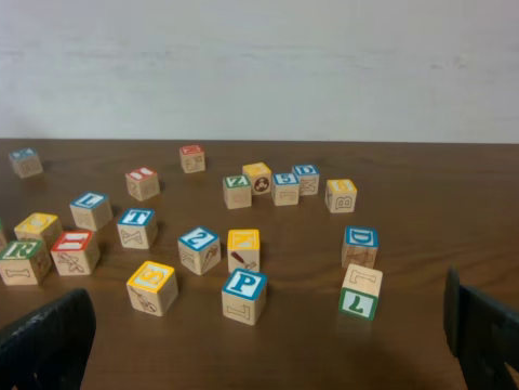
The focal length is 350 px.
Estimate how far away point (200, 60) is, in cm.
55.8
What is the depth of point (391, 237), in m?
0.401
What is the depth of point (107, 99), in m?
0.584
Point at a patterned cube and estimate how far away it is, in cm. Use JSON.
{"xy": [198, 243], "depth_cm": 33.4}
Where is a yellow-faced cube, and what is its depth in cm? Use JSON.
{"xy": [340, 194], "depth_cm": 42.6}
